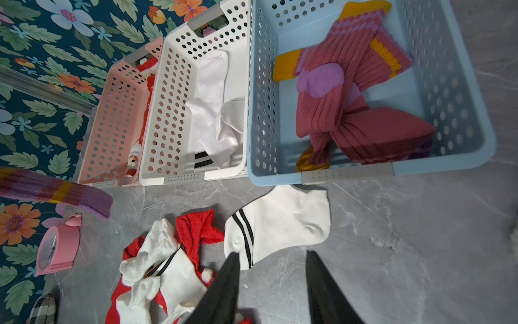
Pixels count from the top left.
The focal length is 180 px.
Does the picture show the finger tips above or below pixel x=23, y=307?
above
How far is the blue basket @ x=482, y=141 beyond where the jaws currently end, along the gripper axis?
about 66 millimetres
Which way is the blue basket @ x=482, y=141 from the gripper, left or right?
right
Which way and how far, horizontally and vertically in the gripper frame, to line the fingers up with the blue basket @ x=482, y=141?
161 millimetres right, 37 millimetres up
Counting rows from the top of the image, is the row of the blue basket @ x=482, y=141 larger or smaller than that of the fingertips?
smaller
